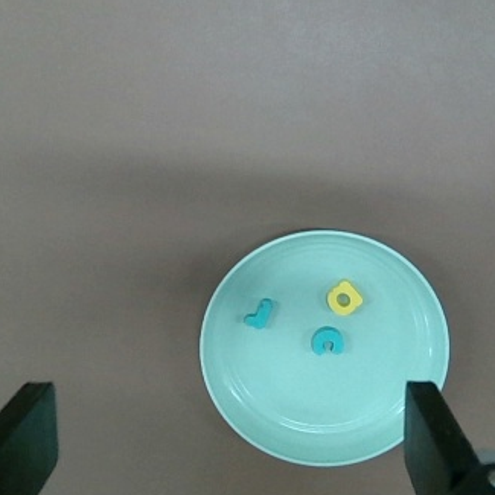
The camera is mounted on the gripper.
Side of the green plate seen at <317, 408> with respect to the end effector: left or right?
right
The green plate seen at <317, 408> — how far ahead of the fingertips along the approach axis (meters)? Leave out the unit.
0.316
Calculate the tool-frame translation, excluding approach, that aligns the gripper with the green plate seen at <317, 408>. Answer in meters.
right 0.050, down 0.165
